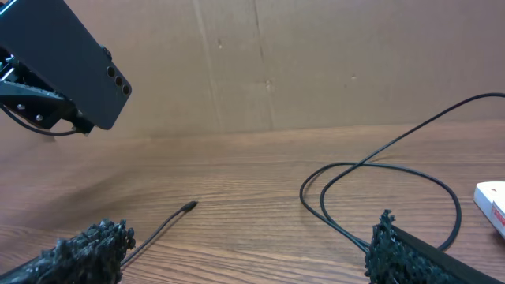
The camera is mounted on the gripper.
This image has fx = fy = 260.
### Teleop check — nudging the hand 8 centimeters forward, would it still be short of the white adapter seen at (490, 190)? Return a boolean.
True

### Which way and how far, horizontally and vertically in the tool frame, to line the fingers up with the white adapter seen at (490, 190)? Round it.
Move the gripper 29 centimeters to the right and 11 centimeters down.

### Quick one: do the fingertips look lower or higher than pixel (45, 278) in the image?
In the image, the fingertips appear higher than pixel (45, 278).

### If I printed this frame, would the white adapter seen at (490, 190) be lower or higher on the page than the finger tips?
In the frame, the white adapter seen at (490, 190) appears higher than the finger tips.

